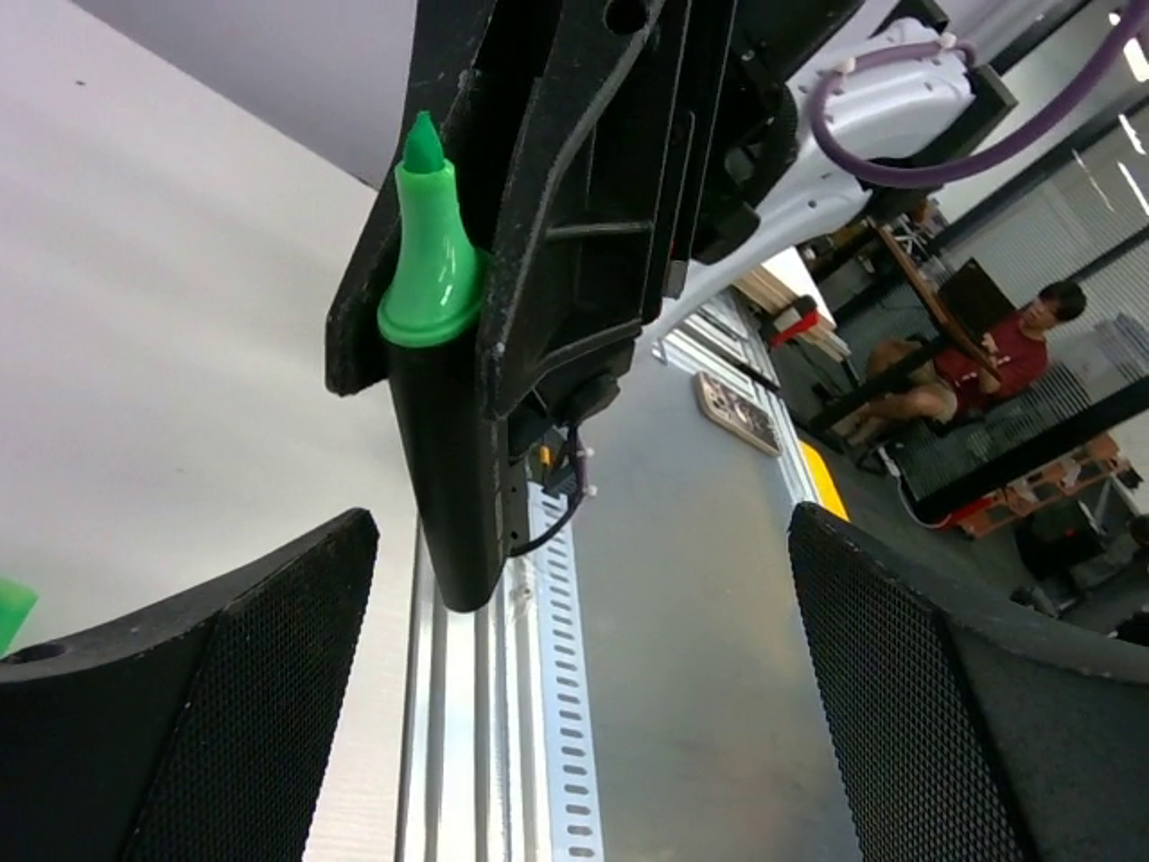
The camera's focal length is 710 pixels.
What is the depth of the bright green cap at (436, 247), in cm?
9.5
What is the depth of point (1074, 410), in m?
3.861
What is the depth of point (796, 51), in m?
0.221
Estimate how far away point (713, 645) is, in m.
0.590
